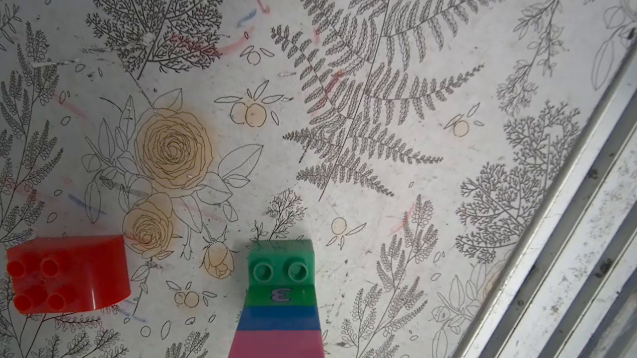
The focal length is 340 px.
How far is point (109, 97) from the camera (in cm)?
16.3
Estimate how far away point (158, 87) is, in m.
0.162
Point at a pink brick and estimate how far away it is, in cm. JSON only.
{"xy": [290, 348], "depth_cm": 11.1}
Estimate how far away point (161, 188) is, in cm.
17.1
